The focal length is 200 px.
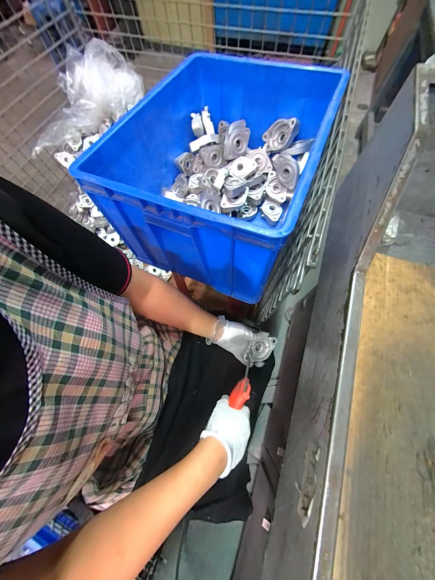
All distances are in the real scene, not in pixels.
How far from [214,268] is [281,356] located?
793 millimetres

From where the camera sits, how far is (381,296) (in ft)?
1.002

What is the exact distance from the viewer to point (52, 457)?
175 millimetres

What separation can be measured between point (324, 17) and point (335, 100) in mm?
672

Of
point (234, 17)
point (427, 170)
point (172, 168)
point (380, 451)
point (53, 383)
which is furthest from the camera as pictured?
point (234, 17)

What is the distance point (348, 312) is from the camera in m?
0.277

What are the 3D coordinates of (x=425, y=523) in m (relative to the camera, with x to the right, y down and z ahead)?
(0.214, 0.241, 0.209)

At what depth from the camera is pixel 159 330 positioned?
0.487 meters

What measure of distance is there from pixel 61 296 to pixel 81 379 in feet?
0.281

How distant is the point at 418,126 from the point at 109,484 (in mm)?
715

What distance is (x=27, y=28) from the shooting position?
2.591ft

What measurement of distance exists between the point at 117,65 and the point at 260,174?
0.905m

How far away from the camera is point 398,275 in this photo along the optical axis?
31.9 centimetres

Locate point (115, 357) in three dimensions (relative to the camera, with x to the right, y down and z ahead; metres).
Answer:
(-0.122, 0.080, 0.242)

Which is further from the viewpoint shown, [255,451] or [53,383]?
[255,451]

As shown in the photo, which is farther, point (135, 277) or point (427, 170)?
point (427, 170)

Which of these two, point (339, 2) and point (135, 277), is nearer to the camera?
point (135, 277)

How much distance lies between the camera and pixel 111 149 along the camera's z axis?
1.366 ft

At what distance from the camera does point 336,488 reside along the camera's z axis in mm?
209

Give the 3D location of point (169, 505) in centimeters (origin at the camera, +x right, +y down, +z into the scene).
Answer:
(-6.1, 27.7, 26.0)

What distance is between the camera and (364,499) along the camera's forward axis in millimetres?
217

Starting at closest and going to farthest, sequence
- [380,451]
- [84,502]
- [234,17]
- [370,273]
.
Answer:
[380,451], [370,273], [84,502], [234,17]

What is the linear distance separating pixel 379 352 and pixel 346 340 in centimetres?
5.9
